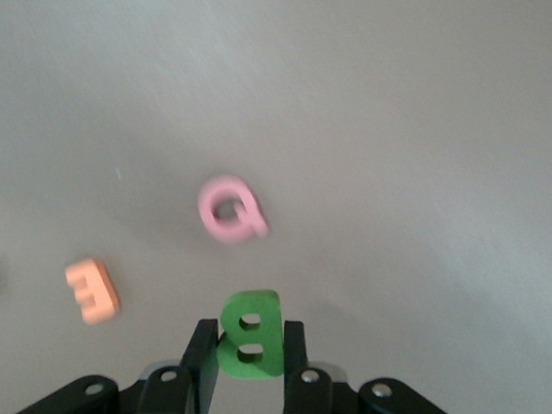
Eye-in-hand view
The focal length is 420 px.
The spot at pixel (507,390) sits 25.0 centimetres from the camera.
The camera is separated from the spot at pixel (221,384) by 25.7 centimetres.
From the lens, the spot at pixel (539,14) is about 21.7 centimetres away.
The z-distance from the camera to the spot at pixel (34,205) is 24.4 centimetres.
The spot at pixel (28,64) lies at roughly 23.2 centimetres from the camera.
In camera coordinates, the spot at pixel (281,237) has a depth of 24.1 centimetres.
